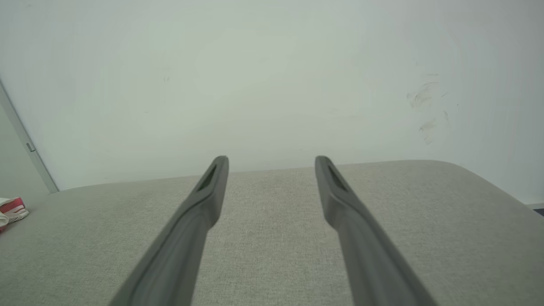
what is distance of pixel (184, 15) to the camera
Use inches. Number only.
23.0
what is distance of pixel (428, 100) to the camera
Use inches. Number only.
23.6
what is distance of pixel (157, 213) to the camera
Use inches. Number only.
15.6
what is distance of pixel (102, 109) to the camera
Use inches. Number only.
27.9
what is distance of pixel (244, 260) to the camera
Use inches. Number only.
10.9
